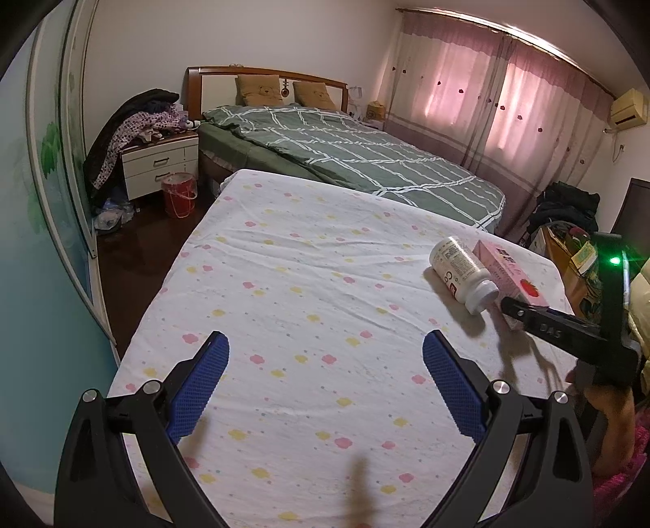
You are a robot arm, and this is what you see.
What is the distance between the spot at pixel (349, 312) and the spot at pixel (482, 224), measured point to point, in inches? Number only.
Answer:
41.4
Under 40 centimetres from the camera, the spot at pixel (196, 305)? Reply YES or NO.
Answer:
YES
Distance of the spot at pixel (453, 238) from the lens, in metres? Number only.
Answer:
0.252
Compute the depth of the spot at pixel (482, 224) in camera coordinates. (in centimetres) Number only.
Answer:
95.3
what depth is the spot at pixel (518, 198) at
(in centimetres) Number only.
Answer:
208.0
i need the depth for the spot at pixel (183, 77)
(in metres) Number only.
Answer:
1.314
